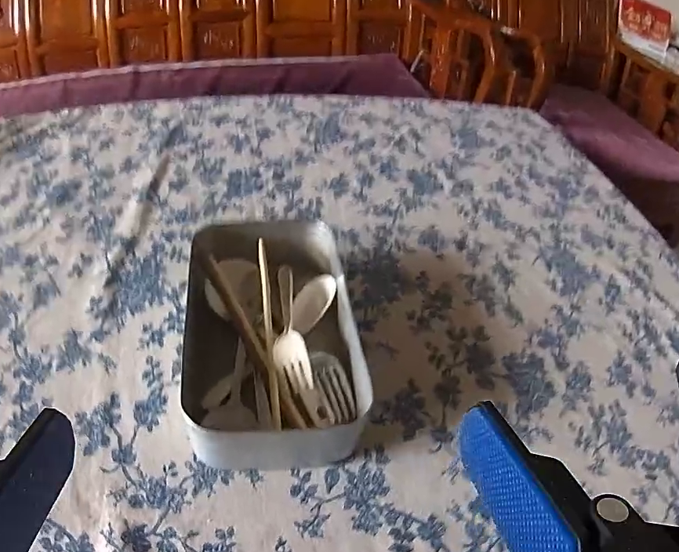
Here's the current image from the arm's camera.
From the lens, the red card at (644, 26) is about 139.7 centimetres away.
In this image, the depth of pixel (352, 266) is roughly 47.3 centimetres.
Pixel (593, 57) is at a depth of 145.0 centimetres.
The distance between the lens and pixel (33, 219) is 47.5 centimetres.
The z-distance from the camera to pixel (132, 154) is 59.8 centimetres.
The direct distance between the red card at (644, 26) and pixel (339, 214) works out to 172.2 centimetres.
